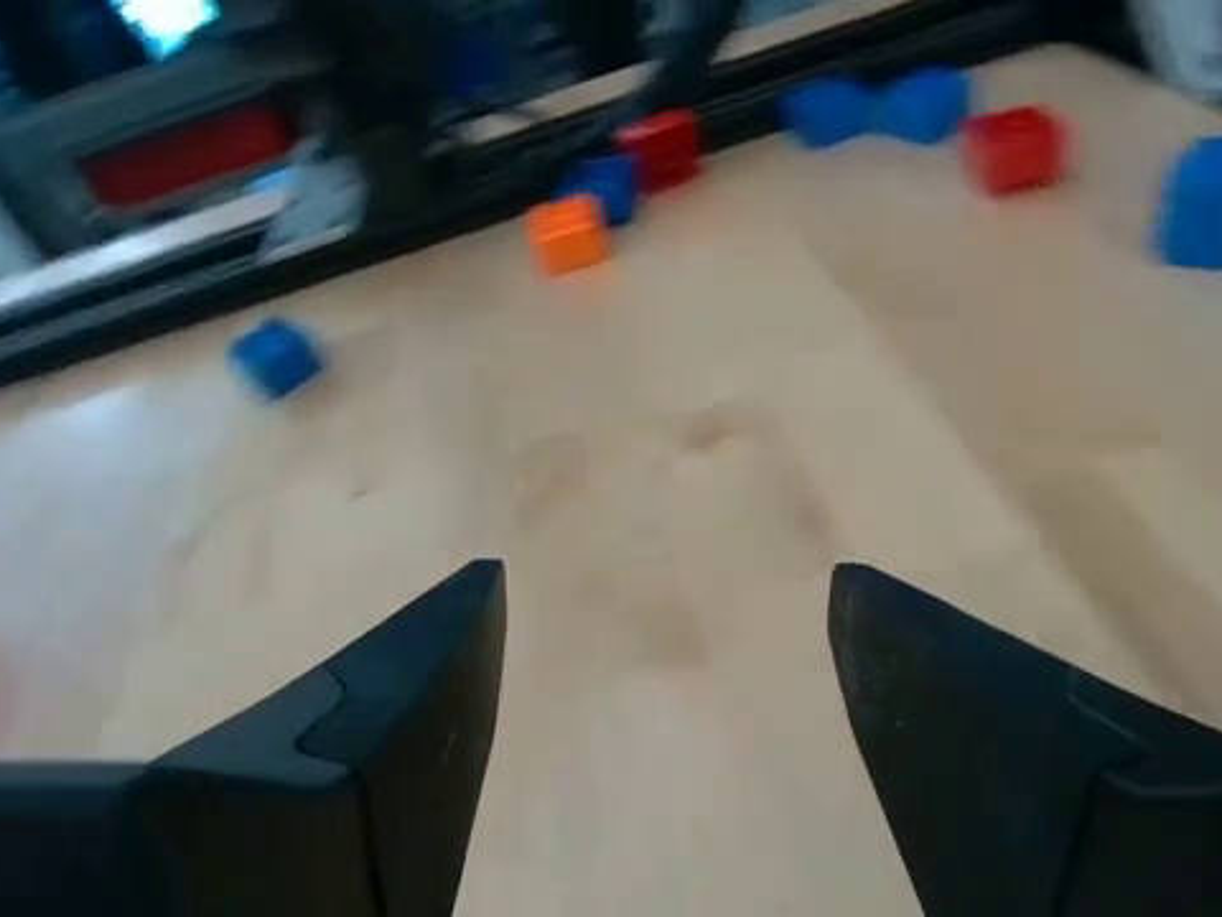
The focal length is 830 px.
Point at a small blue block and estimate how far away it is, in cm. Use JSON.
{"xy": [922, 110], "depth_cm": 38.0}
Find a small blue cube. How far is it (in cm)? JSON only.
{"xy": [276, 355], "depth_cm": 37.1}
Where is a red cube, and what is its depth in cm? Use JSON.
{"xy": [1011, 138], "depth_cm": 32.8}
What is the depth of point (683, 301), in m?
0.346
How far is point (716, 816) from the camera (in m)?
0.190
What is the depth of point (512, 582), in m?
0.259
